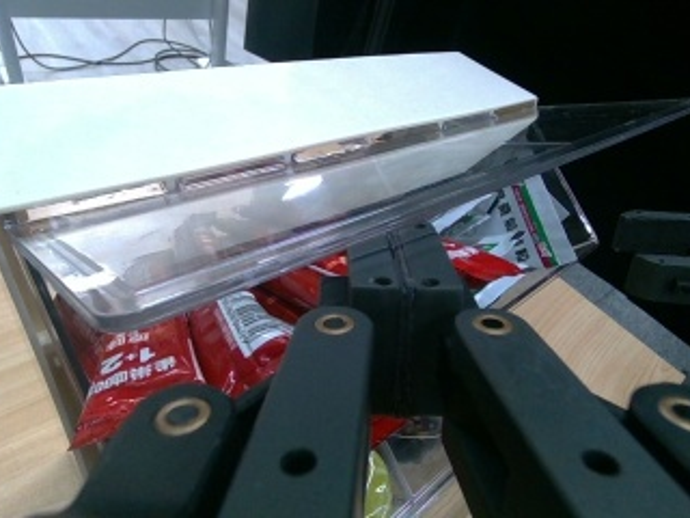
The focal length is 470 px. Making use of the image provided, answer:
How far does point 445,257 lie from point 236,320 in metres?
0.062

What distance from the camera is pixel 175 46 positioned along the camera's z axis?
86.88 inches

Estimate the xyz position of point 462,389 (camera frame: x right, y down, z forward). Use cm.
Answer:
(1.9, 2.1, 7.6)

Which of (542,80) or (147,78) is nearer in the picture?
(147,78)

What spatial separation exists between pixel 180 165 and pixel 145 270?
0.072 m

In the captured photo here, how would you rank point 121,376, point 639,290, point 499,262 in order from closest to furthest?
point 121,376
point 499,262
point 639,290

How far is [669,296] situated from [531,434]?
23.3 cm

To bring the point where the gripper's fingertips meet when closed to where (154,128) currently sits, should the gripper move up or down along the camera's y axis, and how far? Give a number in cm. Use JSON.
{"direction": "up", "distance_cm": 4.7}

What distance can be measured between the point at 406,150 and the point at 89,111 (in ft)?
0.389

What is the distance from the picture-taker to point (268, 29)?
199.1 centimetres

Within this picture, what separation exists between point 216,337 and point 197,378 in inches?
0.89

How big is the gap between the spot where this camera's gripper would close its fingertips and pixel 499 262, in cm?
6.8

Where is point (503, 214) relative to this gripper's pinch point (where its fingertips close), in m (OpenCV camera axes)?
(0.074, -0.026, 0.142)

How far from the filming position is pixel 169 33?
228.9 centimetres

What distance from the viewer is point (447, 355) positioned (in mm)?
83

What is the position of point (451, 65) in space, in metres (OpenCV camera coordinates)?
(0.064, -0.116, 0.278)

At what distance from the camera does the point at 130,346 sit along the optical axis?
0.121 meters

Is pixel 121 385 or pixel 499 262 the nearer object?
pixel 121 385

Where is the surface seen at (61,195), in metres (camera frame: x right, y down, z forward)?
(-0.077, -0.017, 0.129)

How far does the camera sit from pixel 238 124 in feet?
0.578

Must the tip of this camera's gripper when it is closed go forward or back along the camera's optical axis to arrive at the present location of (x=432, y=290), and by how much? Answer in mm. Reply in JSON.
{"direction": "back", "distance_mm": 24}

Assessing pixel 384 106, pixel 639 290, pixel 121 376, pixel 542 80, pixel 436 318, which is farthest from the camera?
pixel 542 80

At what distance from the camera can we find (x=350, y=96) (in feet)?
0.705

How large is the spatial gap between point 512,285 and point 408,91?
11.0 centimetres

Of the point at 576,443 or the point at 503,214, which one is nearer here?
the point at 576,443

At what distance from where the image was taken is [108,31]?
7.094 ft

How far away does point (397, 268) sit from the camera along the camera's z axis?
0.095 m
